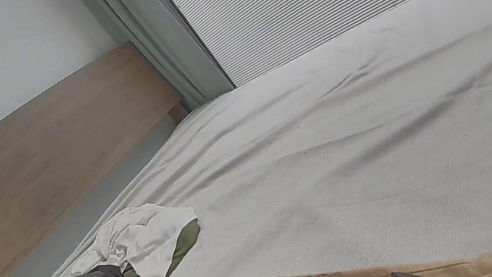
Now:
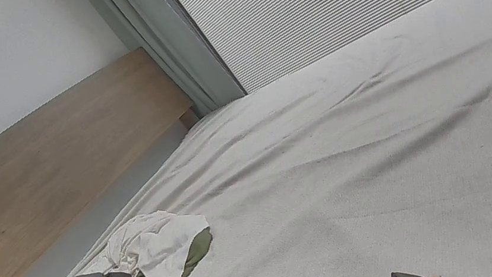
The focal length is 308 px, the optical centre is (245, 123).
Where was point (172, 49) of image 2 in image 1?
[160, 42]
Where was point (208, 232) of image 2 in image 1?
[196, 223]
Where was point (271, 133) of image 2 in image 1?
[259, 125]
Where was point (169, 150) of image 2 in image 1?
[158, 144]
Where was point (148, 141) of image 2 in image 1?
[137, 135]
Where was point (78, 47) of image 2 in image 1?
[66, 42]
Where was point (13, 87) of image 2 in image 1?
[1, 82]
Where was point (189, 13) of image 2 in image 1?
[178, 7]
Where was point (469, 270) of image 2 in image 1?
[453, 256]
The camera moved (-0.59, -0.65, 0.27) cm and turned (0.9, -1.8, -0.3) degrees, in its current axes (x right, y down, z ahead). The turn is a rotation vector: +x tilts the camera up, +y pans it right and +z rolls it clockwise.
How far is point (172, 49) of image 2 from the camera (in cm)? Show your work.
Same point in image 1: (160, 42)
Lens distortion: small
Corrected for the turn = (160, 42) rotated by (-0.9, 1.8, 0.3) degrees = (171, 47)
Shift in y = 47 - 49 = -2 px, too small to triangulate
Depth: about 135.4 cm
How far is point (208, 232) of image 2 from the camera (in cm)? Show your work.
Same point in image 1: (196, 223)
Lens distortion: small
Corrected for the turn = (196, 223) rotated by (-0.9, 1.8, 0.3) degrees = (205, 228)
Shift in y = 228 - 232 = -4 px, too small to triangulate
Depth: about 54.1 cm
